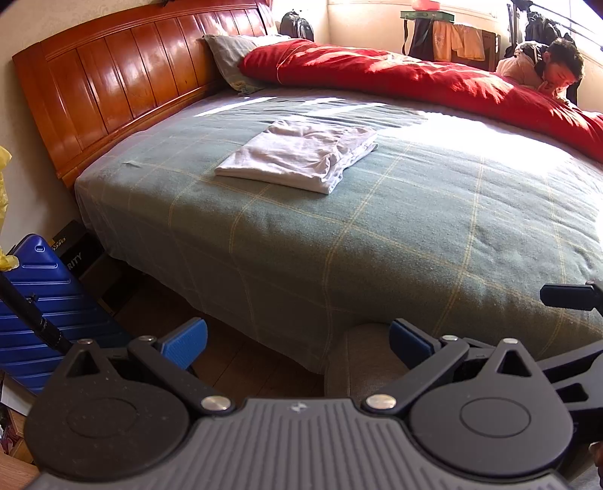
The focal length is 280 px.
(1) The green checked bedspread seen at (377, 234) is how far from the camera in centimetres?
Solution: 33.9 centimeters
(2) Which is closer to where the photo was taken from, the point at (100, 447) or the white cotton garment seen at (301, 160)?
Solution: The point at (100, 447)
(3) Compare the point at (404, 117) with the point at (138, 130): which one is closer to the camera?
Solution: The point at (404, 117)
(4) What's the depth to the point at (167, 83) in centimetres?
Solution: 91.4 centimeters
